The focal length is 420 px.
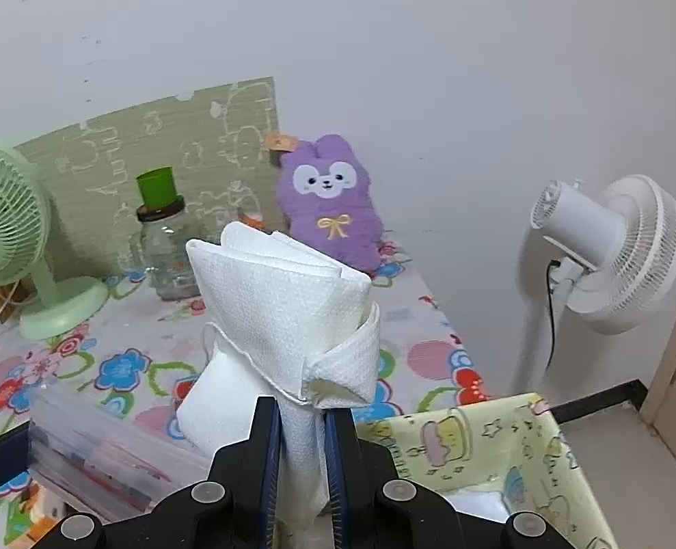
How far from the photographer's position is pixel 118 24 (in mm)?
506

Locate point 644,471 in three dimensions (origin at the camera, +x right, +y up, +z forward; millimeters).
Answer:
(932, -553, 905)

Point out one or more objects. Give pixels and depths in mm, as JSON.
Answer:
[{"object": "white floor fan", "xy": [612, 246], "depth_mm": 584}, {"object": "yellow patterned fabric box", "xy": [557, 451], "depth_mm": 201}]

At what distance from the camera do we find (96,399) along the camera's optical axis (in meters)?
0.402

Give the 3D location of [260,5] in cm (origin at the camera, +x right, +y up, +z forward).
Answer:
(-10.7, 41.1, 53.7)

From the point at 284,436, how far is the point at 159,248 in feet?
1.590

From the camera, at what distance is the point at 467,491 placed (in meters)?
0.263

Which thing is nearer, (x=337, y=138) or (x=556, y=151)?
(x=337, y=138)

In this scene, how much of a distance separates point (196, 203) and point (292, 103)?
0.227m

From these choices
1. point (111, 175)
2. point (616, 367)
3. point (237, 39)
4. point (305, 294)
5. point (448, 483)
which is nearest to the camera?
point (305, 294)

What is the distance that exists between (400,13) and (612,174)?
0.547 metres

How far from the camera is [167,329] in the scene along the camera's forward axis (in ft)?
1.690

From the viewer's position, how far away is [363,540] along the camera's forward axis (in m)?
0.065

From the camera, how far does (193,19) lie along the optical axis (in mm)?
529

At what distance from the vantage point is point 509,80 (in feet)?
2.100

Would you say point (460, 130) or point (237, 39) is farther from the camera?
point (460, 130)

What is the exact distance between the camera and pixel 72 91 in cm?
53.8

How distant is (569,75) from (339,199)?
521 mm
